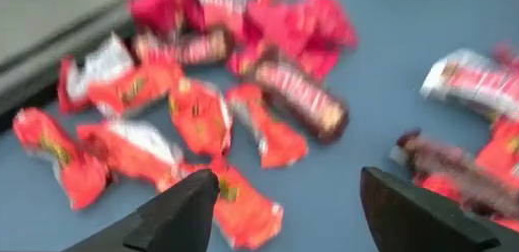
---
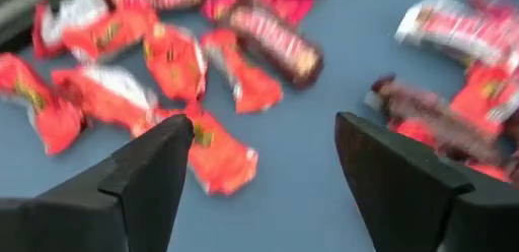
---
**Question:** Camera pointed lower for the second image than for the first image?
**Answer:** yes

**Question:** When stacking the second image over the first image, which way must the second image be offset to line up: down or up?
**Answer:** down

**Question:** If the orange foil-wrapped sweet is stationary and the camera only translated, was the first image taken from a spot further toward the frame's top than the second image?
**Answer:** yes

